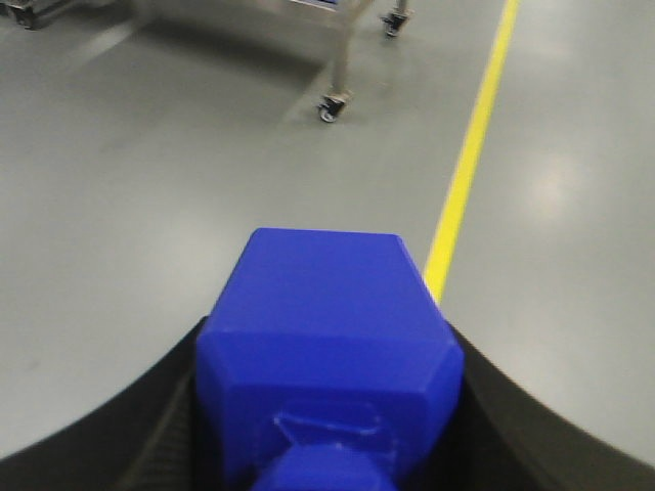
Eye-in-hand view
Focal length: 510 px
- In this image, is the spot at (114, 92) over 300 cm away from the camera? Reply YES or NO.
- NO.
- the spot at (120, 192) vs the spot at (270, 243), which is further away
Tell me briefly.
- My answer is the spot at (120, 192).
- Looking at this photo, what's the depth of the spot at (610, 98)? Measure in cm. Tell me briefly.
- Somewhere near 208 cm.
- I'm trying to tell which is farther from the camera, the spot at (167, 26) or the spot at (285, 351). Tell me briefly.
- I think the spot at (167, 26).
